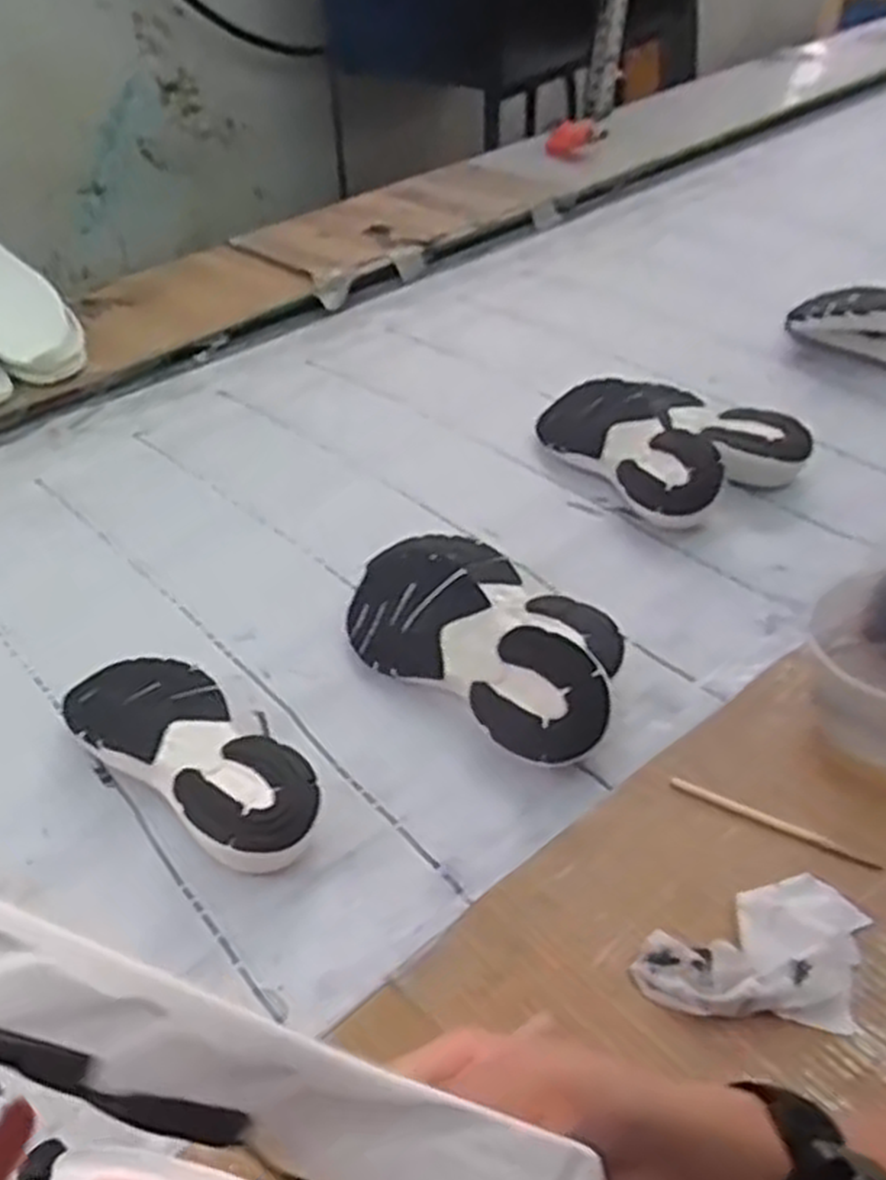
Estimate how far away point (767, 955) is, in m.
0.488
